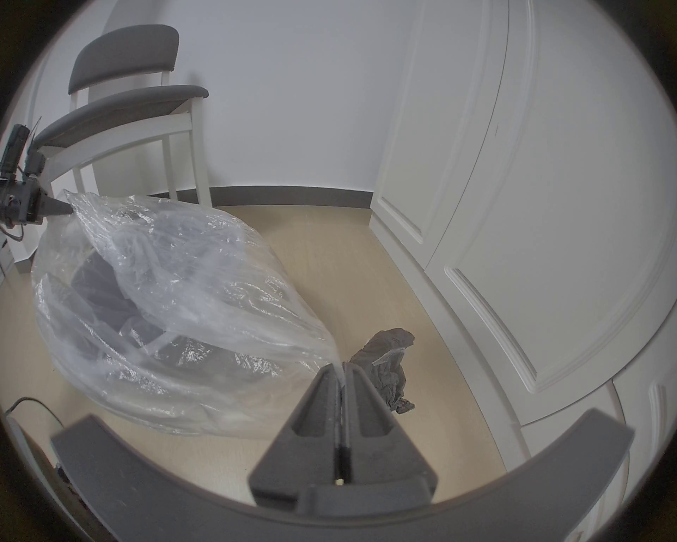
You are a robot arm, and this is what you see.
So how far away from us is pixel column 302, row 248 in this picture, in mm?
579 mm
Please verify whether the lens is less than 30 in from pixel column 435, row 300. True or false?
True
